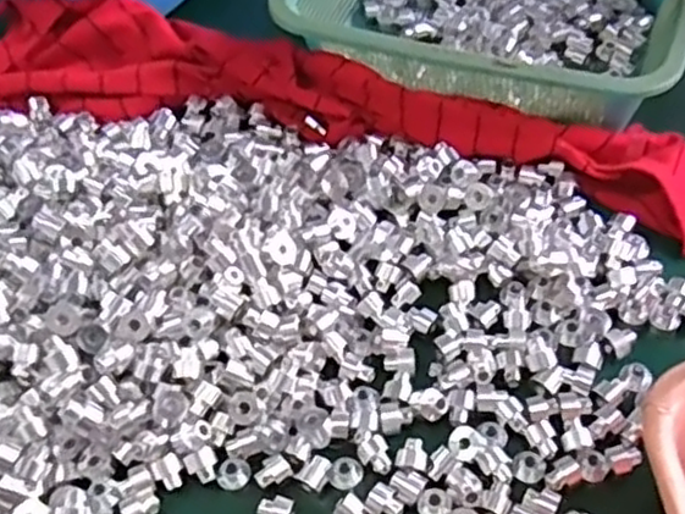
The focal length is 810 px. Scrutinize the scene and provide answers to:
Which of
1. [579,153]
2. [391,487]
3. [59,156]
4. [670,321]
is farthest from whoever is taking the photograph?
[59,156]

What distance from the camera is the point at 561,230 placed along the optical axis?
48.8 centimetres

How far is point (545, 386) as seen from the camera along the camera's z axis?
1.406ft

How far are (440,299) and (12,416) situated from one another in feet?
0.761

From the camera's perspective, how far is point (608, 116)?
0.507 m

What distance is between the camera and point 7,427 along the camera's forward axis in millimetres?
421

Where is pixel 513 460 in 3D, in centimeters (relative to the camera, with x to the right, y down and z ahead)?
(8.7, 10.4, 40.6)

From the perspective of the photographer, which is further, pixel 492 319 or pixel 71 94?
pixel 71 94

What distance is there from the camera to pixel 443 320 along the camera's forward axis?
45.7 centimetres

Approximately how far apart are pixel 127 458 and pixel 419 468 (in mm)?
149

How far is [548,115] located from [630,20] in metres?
0.118

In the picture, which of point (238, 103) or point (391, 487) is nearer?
point (391, 487)

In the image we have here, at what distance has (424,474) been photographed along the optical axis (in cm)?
40.6

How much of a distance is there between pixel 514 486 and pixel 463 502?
0.028m

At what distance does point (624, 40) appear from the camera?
1.878ft

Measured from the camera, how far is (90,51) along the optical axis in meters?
0.600

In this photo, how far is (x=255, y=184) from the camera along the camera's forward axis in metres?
0.510

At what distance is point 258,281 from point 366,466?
12.3 centimetres

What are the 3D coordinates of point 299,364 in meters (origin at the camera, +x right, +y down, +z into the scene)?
(-0.023, 0.058, 0.441)

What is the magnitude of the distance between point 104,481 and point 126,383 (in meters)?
0.050

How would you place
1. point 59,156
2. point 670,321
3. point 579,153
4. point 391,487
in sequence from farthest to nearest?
point 59,156 → point 579,153 → point 670,321 → point 391,487

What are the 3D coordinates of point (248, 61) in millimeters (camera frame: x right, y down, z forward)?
(-64, -134, 574)

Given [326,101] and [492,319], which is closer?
[492,319]
